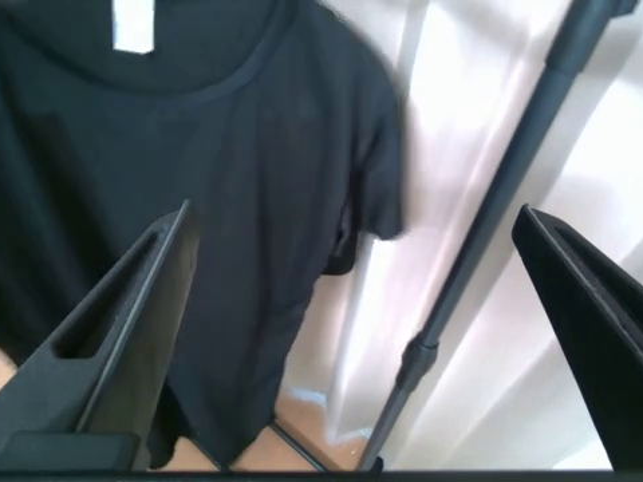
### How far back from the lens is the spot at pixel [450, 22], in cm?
45.3 centimetres, roughly.

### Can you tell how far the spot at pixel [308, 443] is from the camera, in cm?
The depth is 120.6 centimetres.

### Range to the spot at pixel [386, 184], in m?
It's 0.599 metres away.

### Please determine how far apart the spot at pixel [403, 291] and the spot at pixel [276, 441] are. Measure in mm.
I get 681 millimetres.

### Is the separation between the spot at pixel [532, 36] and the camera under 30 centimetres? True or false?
False.

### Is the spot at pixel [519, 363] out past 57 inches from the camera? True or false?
False.

